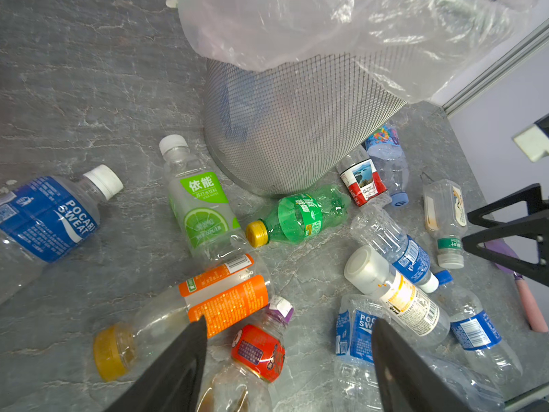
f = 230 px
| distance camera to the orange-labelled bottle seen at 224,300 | 22.4 centimetres |
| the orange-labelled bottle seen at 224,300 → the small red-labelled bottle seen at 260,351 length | 5.8 centimetres |
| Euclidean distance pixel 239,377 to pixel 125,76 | 40.9 centimetres |
